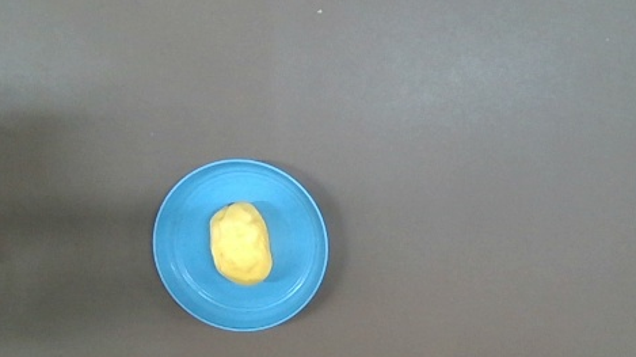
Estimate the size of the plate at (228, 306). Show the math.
Physical size ≈ 19.6 cm
Edges: (153, 245), (327, 245)
Size in the image = 327 − 153 = 174 px
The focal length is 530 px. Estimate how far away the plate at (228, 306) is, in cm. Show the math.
Distance = focal length × physical size ÷ size in the image = 530 × 19.6 ÷ 174 = 59.7 cm
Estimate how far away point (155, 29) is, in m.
0.57
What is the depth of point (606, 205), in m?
0.59
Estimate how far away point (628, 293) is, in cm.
61.0
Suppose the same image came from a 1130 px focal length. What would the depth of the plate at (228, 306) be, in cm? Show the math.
Distance = focal length × physical size ÷ size in the image = 1130 × 19.6 ÷ 174 = 127.3 cm
